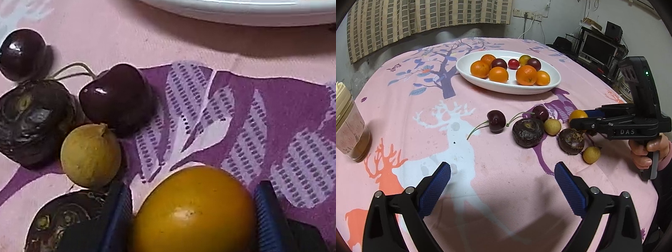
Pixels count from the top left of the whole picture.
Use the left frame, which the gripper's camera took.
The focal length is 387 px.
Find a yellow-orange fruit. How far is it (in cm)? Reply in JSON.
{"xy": [191, 235], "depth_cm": 9.8}
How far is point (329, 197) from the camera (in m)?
0.12
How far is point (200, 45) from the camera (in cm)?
18.1
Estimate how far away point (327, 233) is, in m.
0.12
